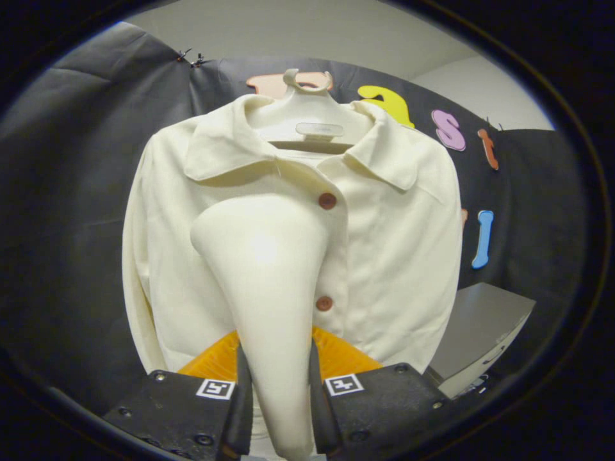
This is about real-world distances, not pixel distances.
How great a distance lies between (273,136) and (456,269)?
27.3 cm

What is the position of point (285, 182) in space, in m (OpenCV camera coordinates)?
(-0.018, -0.047, 0.171)

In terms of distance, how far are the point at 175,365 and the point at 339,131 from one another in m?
0.331

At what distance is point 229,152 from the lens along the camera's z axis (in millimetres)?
156

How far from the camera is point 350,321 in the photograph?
6.86 inches

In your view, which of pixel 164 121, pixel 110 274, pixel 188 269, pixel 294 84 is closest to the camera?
pixel 188 269

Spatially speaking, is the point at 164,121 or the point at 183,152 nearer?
the point at 183,152

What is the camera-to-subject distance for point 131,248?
0.567ft

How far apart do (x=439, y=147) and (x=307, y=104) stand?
0.189 m

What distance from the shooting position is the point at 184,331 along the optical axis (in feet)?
0.477

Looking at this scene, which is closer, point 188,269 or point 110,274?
point 188,269

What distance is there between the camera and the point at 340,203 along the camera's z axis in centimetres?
17.4

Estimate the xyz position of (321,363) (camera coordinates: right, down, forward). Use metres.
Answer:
(0.010, 0.076, 0.083)

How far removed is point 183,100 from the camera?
0.441 meters

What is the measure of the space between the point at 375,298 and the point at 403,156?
0.170m

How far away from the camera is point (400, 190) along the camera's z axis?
18.9 cm

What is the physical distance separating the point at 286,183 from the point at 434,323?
0.826ft

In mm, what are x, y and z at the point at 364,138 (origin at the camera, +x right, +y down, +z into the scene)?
(58, -101, 176)

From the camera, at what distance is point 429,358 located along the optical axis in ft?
0.631

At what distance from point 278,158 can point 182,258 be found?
128 mm

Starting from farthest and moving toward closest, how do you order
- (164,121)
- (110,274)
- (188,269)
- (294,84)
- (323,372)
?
(164,121)
(110,274)
(294,84)
(188,269)
(323,372)

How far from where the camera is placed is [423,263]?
190 millimetres

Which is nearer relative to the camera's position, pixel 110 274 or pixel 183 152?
pixel 183 152
